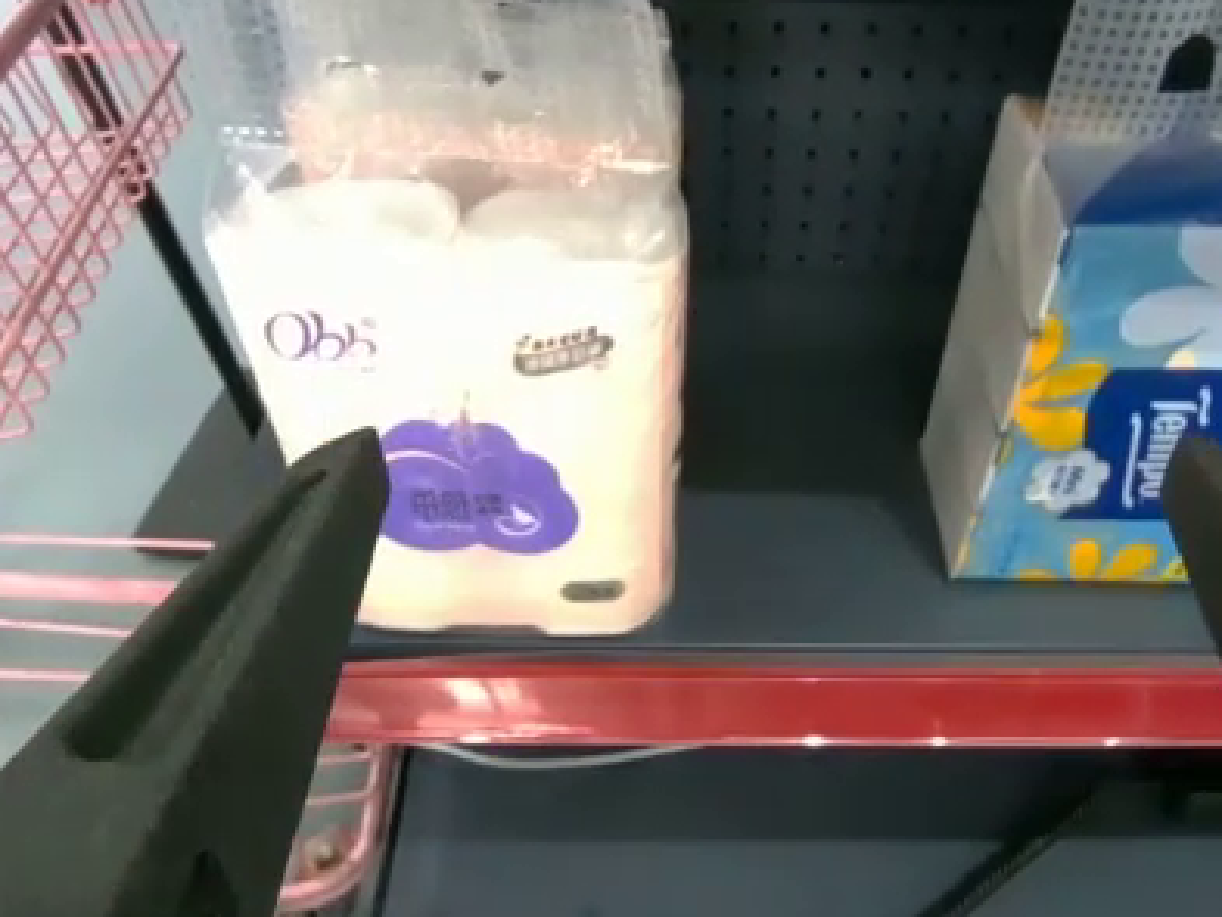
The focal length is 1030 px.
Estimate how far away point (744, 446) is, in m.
0.540
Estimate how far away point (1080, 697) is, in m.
0.470
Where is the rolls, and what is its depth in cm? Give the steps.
Location: (449, 312)
Edge pixels: (222, 290), (685, 306)
Apparent size = √((685 − 222)² + (306 − 290)²) = 463 px
Real size ≈ 15.6 cm
Distance = focal length × real size ÷ apparent size = 1030 × 15.6 ÷ 463 = 34.7 cm
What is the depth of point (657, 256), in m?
0.337
